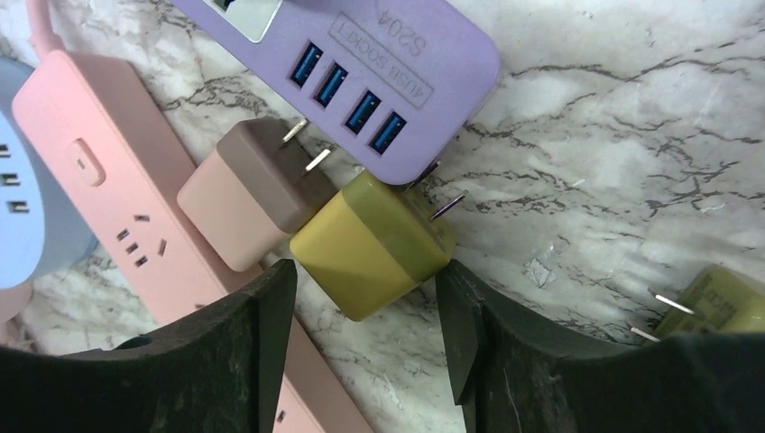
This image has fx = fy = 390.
The pink power strip near (91, 121) lies roughly 0.116 m from the fingertips.
The gap from the gripper tips to the purple power strip near (381, 67) is around 0.073 m.
